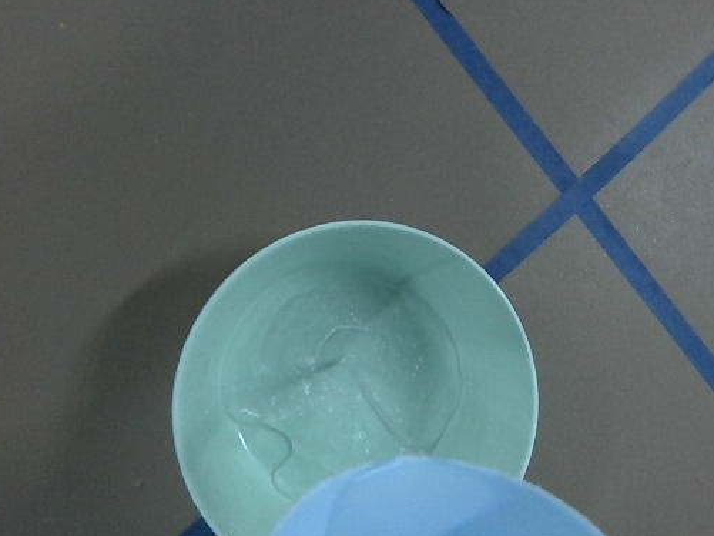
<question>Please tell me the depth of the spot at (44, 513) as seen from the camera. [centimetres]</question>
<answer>23.3 cm</answer>
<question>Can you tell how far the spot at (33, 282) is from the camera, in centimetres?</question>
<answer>23.6 cm</answer>
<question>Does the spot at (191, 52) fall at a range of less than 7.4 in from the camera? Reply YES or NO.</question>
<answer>NO</answer>
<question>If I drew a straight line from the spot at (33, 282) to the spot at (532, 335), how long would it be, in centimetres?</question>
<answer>19.1 cm</answer>
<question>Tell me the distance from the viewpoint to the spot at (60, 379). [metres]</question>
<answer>0.236 m</answer>
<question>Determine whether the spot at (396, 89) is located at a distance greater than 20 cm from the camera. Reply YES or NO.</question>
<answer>YES</answer>
